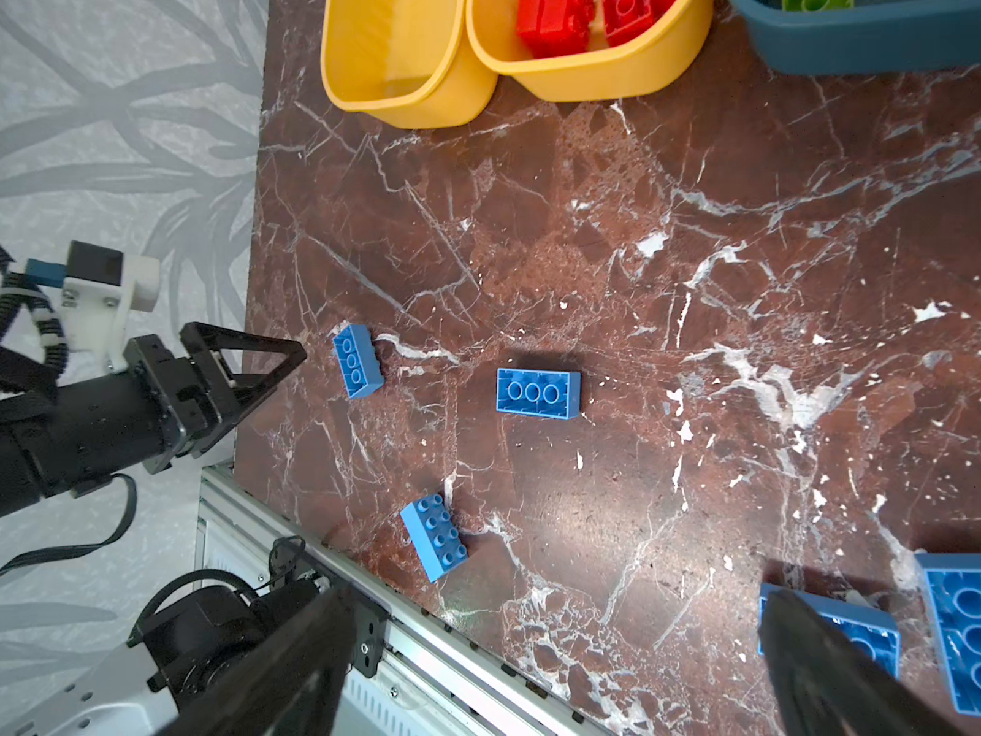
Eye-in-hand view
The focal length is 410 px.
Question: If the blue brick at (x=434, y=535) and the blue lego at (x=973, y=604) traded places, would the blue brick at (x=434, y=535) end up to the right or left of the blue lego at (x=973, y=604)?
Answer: Right.

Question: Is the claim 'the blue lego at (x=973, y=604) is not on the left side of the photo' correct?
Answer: Yes.

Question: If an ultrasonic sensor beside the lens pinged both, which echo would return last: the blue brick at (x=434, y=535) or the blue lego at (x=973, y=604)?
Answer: The blue brick.

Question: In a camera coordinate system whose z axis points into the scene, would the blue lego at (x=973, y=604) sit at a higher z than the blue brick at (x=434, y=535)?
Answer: No.

